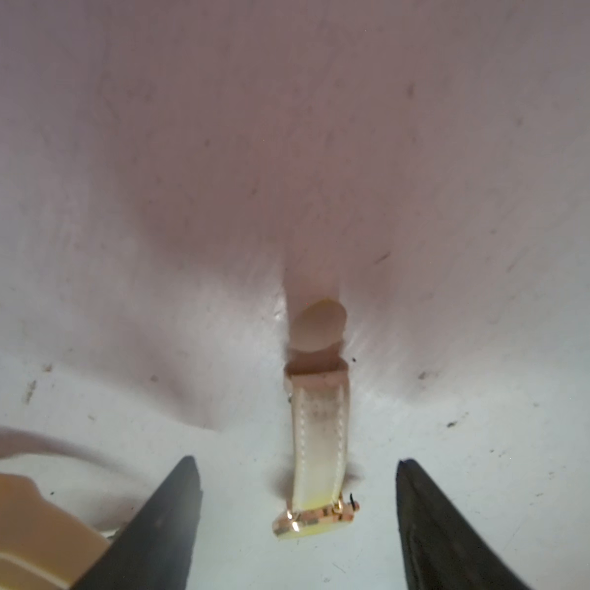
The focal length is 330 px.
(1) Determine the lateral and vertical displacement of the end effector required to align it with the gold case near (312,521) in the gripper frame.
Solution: Right by 0.7 centimetres and down by 4.0 centimetres.
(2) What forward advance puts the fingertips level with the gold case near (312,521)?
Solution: 1.1 centimetres.
